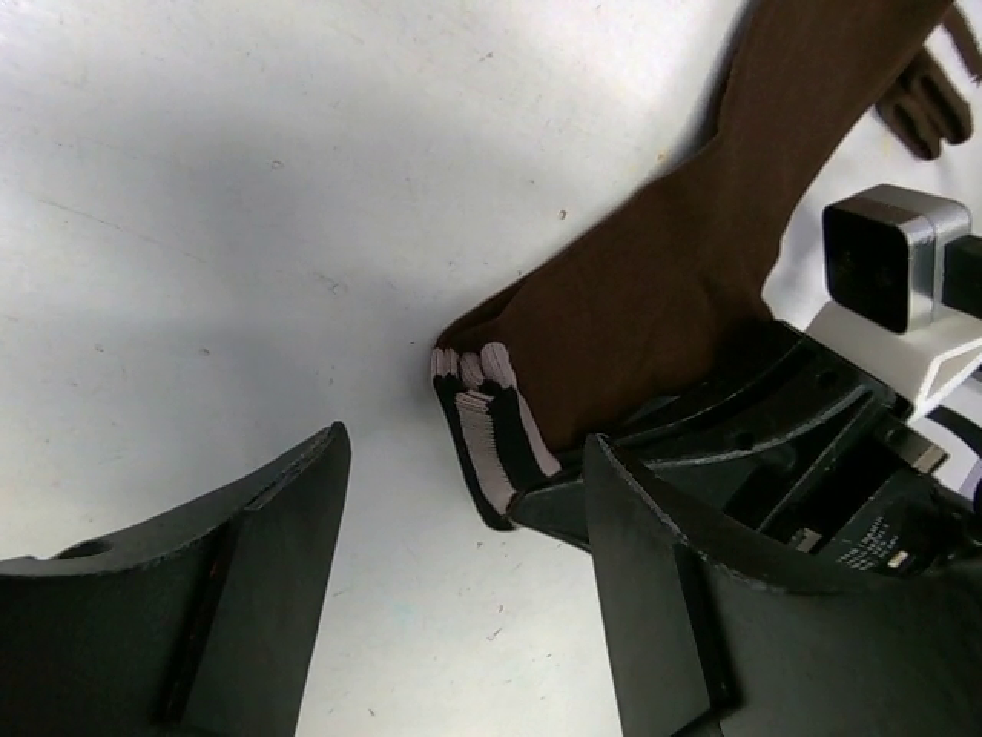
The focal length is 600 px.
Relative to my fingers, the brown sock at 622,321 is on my right.
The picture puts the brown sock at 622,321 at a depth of 21.5 centimetres.
